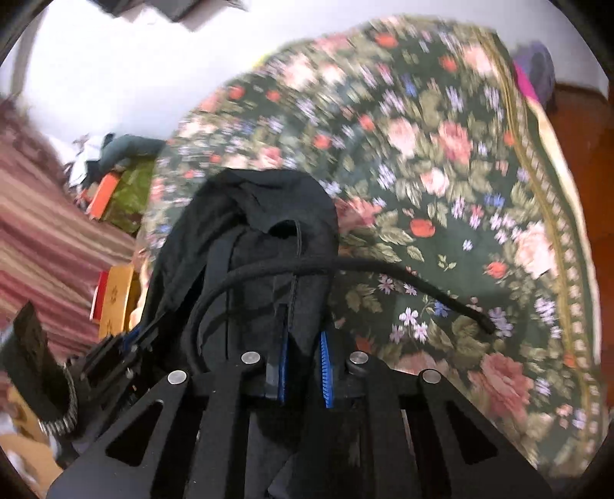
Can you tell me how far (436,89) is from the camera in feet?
0.70

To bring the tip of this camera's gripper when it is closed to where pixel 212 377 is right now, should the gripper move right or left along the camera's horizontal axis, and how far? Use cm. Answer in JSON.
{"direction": "left", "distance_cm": 3.2}

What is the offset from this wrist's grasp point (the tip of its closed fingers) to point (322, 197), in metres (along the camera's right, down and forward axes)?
(0.017, -0.080, 0.053)

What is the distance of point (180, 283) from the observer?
19.3 centimetres

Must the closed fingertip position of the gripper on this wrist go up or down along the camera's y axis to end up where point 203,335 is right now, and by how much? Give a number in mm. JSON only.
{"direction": "down", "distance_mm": 22}

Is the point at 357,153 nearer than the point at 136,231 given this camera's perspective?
Yes

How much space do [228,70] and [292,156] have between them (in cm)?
97.5

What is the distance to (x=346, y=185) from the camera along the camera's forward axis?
285 mm

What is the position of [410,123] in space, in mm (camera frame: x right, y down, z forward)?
(142, -167, 247)

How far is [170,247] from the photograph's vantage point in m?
0.21

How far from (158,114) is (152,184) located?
1.03m

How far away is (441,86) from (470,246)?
21.2cm

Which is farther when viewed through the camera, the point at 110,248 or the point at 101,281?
the point at 110,248

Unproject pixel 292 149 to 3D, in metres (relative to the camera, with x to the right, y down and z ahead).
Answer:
(-0.009, -0.146, 0.309)

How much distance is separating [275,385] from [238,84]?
0.45m

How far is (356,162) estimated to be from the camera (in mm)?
282

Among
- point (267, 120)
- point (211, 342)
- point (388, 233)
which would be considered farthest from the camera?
point (267, 120)

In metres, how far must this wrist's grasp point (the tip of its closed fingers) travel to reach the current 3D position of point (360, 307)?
0.08

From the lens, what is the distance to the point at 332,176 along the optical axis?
294mm

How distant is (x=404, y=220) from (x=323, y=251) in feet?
0.42

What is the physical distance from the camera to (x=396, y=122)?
9.92 inches

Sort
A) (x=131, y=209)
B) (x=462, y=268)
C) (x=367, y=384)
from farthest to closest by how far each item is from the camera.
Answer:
(x=131, y=209), (x=462, y=268), (x=367, y=384)

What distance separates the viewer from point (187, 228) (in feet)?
0.73

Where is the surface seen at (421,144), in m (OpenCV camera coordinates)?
(0.154, -0.139, 0.248)

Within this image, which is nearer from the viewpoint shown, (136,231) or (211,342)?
(211,342)

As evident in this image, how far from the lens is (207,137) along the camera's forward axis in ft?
1.27

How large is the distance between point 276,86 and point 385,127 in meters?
0.17
